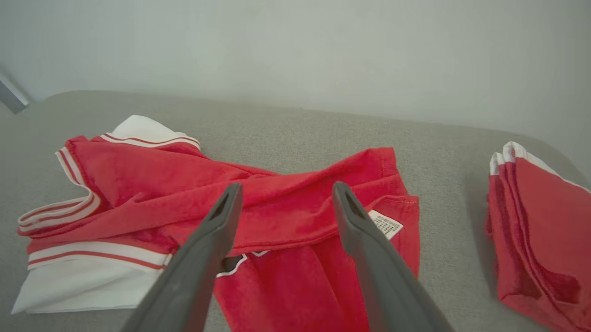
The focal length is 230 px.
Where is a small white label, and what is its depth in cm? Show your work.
Position in the image: (386, 224)
Endpoints: (375, 210), (396, 233)
Span in the image = √((396 - 375)² + (233 - 210)²) = 31 px
Physical span ≈ 2.6 cm
Distance from the camera = focal length × physical span / span in the image = 230 × 2.6 / 31 = 19.3 cm
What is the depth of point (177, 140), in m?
0.278
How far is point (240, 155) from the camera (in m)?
0.300
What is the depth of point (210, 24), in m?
0.447
